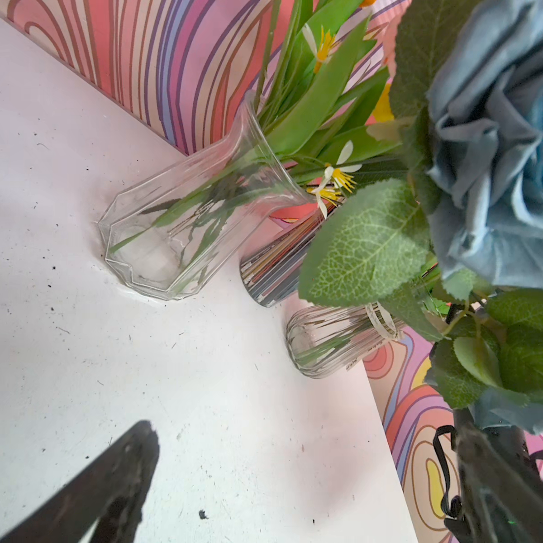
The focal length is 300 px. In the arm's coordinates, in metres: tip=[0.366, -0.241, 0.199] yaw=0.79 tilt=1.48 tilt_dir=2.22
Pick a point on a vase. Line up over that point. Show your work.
Vase: at (180, 221)
Going straight down, the gripper lands: below the picture
Offset right in the picture ≈ -0.035 m
Offset up in the picture ≈ 0.180 m
Picture right, in the arm's axes = (cos(yaw), sin(yaw)) = (cos(0.79), sin(0.79)) = (0.704, 0.710)
Picture up, in the arm's axes = (-sin(yaw), cos(yaw)) = (-0.710, 0.704)
Move = offset right · picture right + offset up · picture up = -0.035 · (0.704, 0.710) + 0.180 · (-0.710, 0.704) = (-0.152, 0.102) m
New position = tip + move = (0.366, -0.241) + (-0.152, 0.102) = (0.214, -0.139) m
Length of the move = √((-0.152)² + 0.102²) = 0.183 m
Lined up to begin with (within 0.02 m)? 0.183 ≥ 0.02, so no
